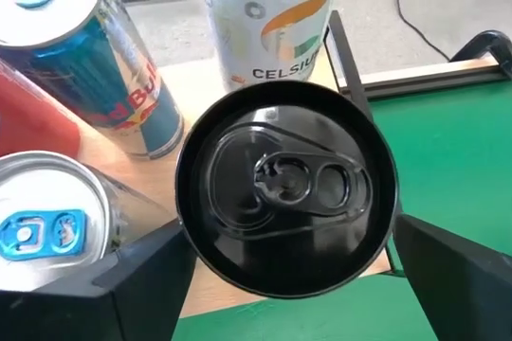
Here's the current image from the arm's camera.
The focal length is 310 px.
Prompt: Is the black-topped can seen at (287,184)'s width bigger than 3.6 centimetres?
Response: Yep

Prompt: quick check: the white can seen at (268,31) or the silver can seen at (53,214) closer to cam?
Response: The silver can

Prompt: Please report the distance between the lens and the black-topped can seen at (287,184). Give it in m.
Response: 0.089 metres

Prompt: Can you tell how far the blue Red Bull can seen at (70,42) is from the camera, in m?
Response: 0.112 metres

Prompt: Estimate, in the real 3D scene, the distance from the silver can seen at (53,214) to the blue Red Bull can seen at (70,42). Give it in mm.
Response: 65 millimetres

